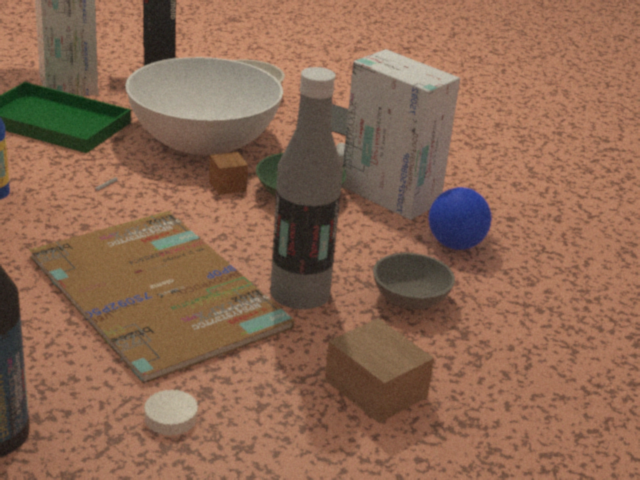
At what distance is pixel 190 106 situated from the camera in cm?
137.3

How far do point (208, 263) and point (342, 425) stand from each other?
257 millimetres

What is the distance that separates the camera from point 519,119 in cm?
146.1

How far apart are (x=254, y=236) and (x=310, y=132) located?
0.22m

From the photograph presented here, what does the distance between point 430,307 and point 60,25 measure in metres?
0.63

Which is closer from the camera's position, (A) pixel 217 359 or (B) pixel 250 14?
(A) pixel 217 359

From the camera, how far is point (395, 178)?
3.918 ft

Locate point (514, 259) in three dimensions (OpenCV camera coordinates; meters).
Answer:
(0.207, 0.021, 1.147)

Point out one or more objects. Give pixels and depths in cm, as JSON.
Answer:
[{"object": "bottle", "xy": [307, 200], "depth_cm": 97.5}, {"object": "cube", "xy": [228, 173], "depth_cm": 120.7}]

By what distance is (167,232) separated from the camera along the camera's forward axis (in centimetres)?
112.1

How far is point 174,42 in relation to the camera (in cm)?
141.4

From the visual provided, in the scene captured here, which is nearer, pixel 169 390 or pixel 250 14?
pixel 169 390

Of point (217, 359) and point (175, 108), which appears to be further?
point (175, 108)

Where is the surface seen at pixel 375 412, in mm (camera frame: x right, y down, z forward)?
(47, 145, 903)

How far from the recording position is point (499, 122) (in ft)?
4.75

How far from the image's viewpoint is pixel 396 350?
92.0 cm

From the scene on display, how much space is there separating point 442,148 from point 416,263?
16.6 cm

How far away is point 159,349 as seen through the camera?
3.120 ft
